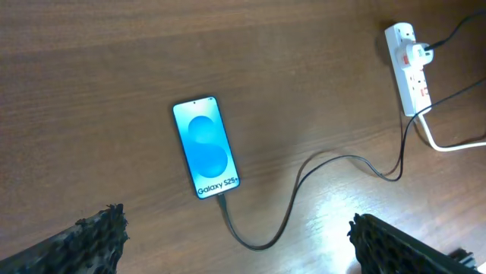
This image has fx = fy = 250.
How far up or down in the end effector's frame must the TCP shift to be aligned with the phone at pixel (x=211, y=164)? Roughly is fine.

It's 15 centimetres down in the gripper's frame.

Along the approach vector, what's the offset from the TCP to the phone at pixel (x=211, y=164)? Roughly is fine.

The phone at pixel (x=211, y=164): 27 centimetres.

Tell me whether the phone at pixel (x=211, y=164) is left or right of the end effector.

I'm going with left.

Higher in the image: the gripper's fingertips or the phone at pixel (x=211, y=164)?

The phone at pixel (x=211, y=164) is higher in the image.

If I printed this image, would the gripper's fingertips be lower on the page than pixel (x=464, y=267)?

No.

